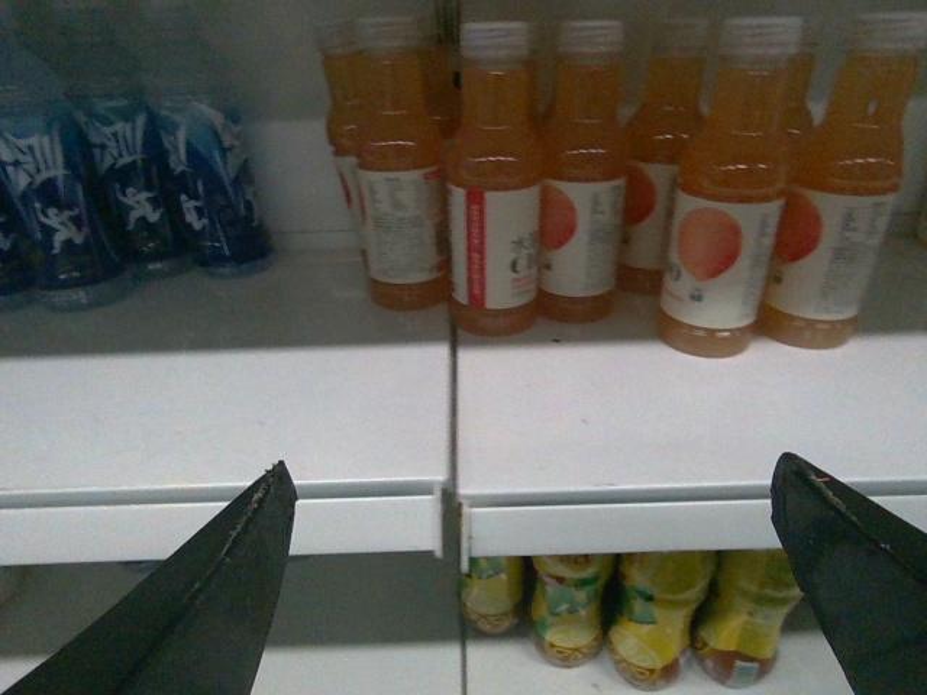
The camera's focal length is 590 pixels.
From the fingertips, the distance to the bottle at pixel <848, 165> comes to 0.35 meters.
